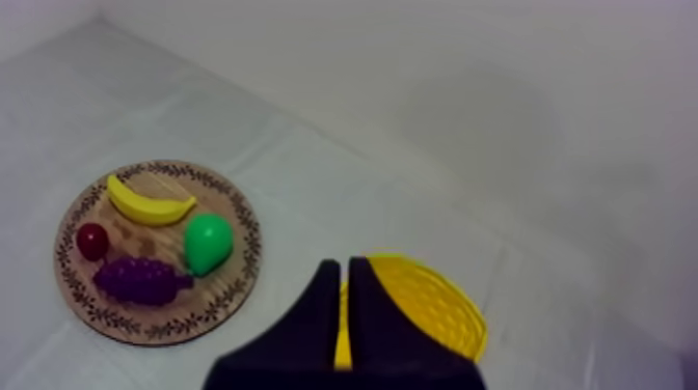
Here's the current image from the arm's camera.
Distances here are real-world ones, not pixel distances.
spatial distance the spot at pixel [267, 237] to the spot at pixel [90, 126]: 15.6 inches
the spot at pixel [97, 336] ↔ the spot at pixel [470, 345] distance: 18.2 inches
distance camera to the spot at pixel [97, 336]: 15.6 inches
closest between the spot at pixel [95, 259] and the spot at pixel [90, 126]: the spot at pixel [95, 259]
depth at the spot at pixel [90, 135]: 23.0 inches
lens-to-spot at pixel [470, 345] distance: 18.1 inches
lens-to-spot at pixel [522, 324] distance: 23.1 inches
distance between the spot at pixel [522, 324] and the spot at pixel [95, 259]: 25.3 inches
